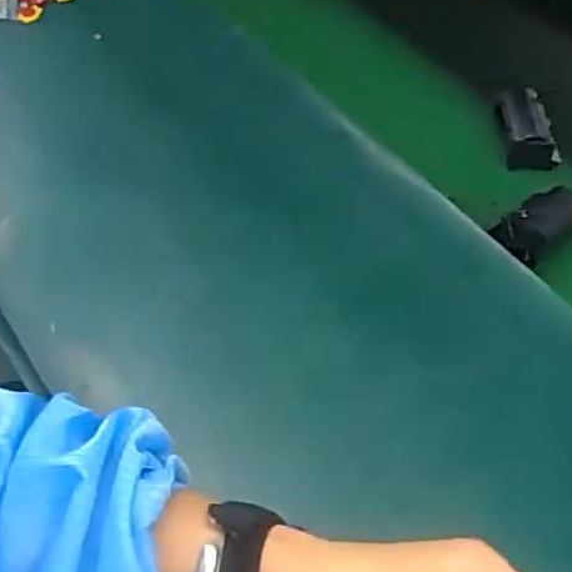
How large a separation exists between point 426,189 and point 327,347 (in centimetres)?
16.3

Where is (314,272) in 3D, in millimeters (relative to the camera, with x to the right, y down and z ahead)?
(22, -11, 609)

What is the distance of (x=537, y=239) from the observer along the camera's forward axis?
0.60 meters

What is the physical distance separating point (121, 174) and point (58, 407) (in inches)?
13.39

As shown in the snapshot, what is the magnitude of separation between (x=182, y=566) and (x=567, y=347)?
0.32 meters

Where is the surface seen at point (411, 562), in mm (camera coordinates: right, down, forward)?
(57, 126, 357)

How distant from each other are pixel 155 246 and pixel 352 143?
198 mm

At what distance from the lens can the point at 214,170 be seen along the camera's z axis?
2.263 ft

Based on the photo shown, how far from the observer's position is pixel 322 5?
2.621 feet

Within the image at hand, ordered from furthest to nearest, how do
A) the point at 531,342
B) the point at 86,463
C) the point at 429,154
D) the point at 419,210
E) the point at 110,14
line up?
the point at 110,14 → the point at 429,154 → the point at 419,210 → the point at 531,342 → the point at 86,463

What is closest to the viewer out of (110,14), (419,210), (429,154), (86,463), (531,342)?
(86,463)

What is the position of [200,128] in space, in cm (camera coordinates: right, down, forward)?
(-8.2, -15.1, 72.4)

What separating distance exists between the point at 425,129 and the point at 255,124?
159 mm

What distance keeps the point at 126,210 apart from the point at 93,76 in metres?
0.20

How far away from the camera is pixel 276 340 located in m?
0.57

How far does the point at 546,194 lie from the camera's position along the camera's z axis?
638mm

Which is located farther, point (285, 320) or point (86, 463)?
point (285, 320)

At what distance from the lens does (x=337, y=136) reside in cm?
68.7

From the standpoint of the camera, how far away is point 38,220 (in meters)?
0.64

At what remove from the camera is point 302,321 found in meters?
0.58

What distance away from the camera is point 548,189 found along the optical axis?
25.47 inches

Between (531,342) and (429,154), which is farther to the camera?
(429,154)
